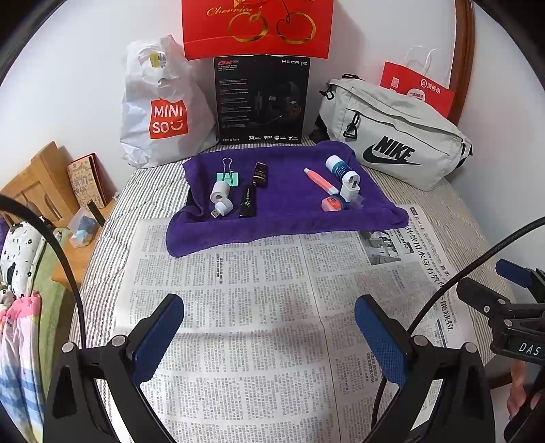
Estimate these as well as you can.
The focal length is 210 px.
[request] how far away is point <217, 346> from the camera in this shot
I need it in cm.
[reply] approximately 20.3 cm
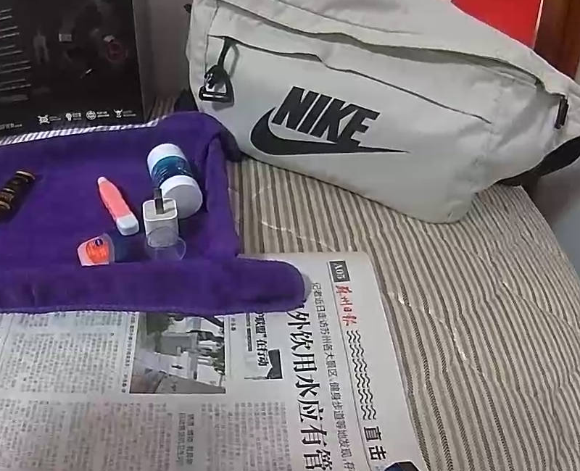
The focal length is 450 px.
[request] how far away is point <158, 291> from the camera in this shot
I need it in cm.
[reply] approximately 28.9 cm
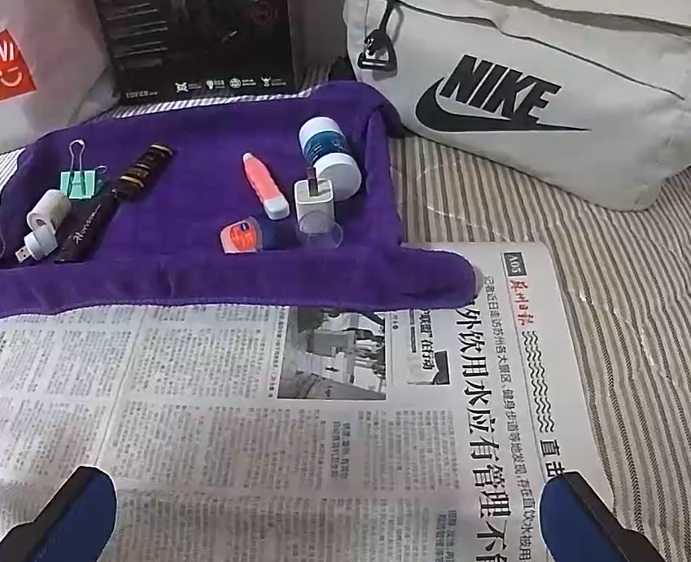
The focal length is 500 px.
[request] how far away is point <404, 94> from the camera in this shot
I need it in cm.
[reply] approximately 41.5 cm
